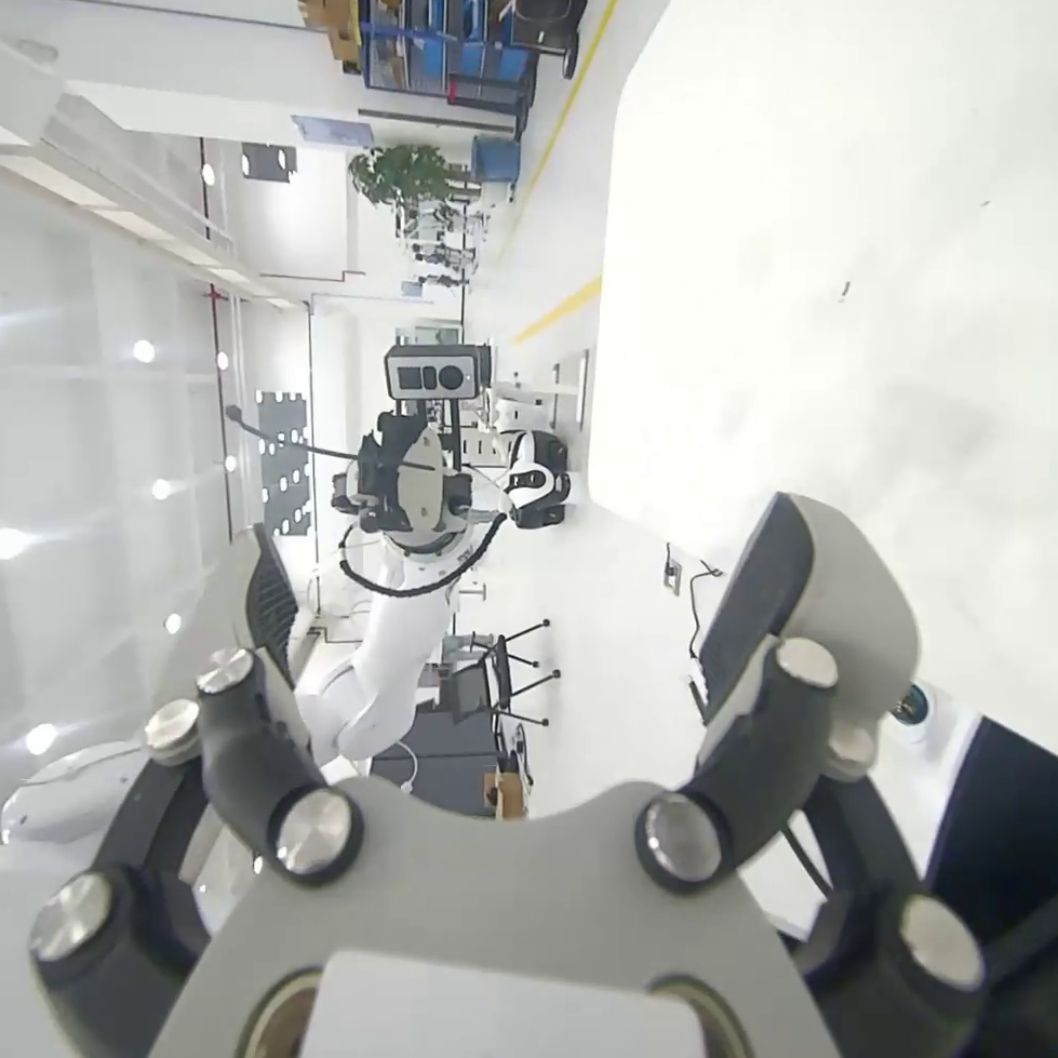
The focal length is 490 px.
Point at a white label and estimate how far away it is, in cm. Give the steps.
Pixel: (397, 1027)
Endpoints: (310, 1025), (698, 1025)
Span in the image = 698 - 310 = 388 px
Actual span ≈ 3.7 cm
Depth = focal length × actual span / span in the image = 490 × 3.7 / 388 = 4.7 cm
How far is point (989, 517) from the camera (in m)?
0.218
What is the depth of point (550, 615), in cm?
364.5
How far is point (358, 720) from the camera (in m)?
0.539
